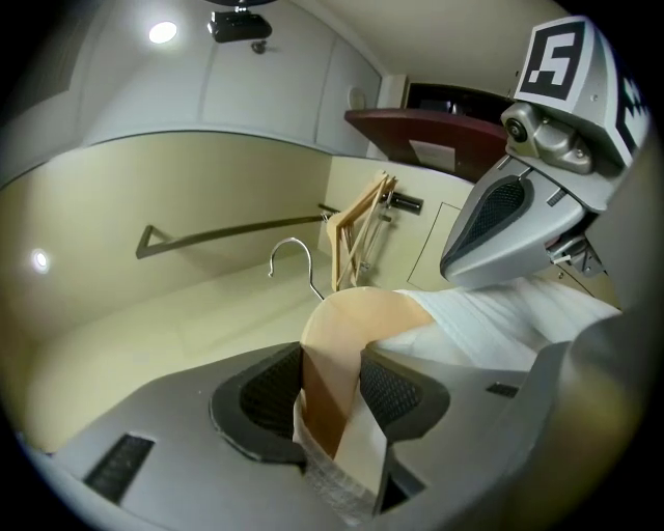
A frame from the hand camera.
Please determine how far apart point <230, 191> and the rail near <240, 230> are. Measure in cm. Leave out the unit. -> 21.2
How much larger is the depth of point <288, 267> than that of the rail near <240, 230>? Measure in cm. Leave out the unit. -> 37.6
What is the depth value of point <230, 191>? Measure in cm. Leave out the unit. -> 48.8
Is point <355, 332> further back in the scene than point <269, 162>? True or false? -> false
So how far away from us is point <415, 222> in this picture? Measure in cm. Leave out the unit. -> 60.1
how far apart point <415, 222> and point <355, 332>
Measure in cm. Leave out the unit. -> 64.5
